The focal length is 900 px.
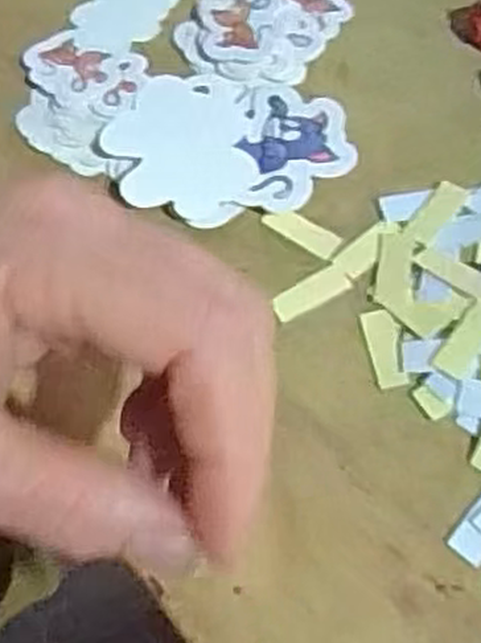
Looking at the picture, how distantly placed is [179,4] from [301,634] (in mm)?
250

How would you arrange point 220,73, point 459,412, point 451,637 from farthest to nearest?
point 220,73
point 459,412
point 451,637

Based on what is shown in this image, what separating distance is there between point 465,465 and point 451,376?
0.091ft

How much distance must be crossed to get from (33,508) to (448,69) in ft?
0.832

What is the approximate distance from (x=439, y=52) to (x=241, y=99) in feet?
0.279

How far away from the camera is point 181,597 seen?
0.263 metres

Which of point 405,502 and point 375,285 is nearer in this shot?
point 405,502

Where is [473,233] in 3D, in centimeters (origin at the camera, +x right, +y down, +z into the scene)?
(8.1, -3.1, 31.4)

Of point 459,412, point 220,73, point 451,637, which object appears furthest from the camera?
point 220,73

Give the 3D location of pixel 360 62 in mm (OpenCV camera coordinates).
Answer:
(47, -101, 352)

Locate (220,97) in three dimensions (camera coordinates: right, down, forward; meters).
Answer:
(-0.008, -0.085, 0.338)

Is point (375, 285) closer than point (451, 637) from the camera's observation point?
No

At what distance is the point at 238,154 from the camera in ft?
1.067

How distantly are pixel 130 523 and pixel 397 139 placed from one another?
0.670 ft

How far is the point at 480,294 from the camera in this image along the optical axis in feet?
0.972

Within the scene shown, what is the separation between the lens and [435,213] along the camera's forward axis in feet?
1.043

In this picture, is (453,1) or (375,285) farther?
(453,1)

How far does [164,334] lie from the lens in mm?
168

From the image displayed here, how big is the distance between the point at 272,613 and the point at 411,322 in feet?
0.338

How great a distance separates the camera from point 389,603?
10.30 inches

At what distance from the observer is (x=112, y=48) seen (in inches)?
13.93

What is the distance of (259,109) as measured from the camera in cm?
33.4

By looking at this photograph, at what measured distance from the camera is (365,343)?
299 mm
